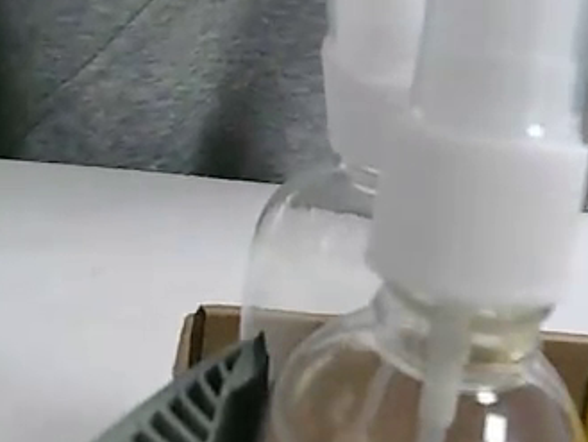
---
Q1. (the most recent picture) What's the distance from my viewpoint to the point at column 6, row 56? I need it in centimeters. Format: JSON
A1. {"estimate_cm": 35.2}

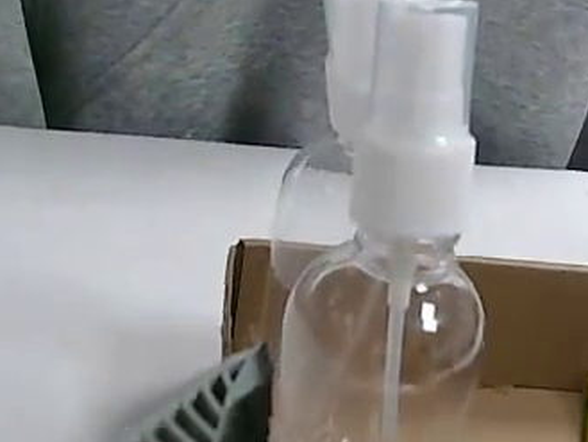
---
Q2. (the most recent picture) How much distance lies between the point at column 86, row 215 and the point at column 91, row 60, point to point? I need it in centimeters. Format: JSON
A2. {"estimate_cm": 11.3}

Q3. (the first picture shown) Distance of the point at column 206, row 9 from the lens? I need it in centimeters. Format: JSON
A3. {"estimate_cm": 33.9}

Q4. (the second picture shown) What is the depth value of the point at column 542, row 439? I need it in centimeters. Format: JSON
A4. {"estimate_cm": 25.5}

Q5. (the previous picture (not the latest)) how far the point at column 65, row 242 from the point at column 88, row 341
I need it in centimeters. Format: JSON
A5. {"estimate_cm": 6.0}

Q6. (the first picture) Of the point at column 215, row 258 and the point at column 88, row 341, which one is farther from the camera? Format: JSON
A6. {"estimate": "point at column 215, row 258"}

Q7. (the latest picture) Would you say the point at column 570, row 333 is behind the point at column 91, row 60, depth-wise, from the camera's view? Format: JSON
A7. {"estimate": false}

